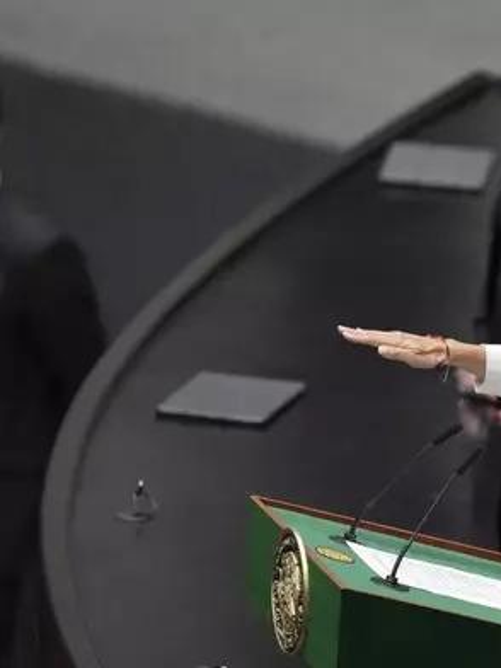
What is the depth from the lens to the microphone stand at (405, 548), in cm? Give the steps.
Edge pixels: (482, 449), (385, 584)
Physical size across the view ≈ 25.8 cm
Size in pixels = √((482 − 385)² + (584 − 449)²) = 166 px
Focal length ≈ 11340 px
Depth = focal length × physical size / size in pixels = 11340 × 25.8 / 166 = 1762.5 cm
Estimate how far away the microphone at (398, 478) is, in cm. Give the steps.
Edge pixels: (456, 423), (343, 538)
Physical size across the view ≈ 25.3 cm
Size in pixels = √((456 − 343)² + (538 − 423)²) = 161 px
Depth = focal length × physical size / size in pixels = 11340 × 25.3 / 161 = 1782.0 cm
